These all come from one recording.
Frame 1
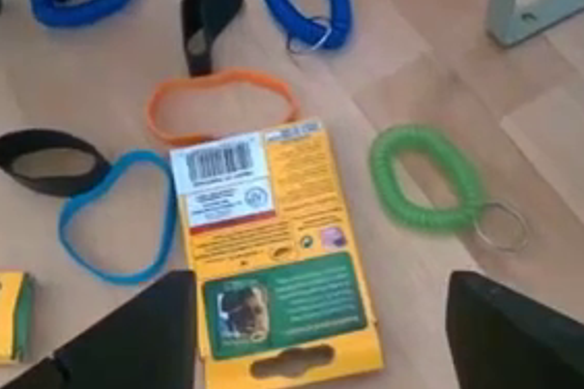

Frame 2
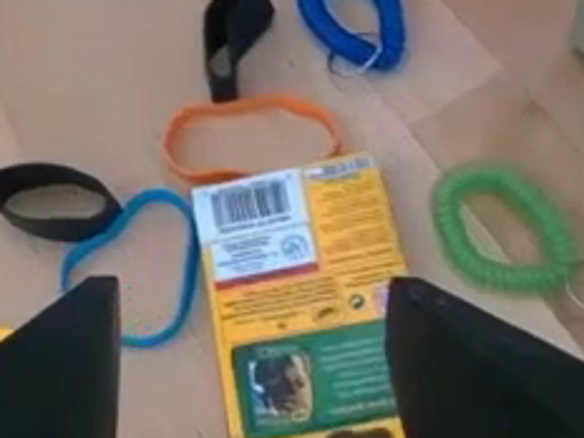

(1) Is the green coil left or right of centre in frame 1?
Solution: right
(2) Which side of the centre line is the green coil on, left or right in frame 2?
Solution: right
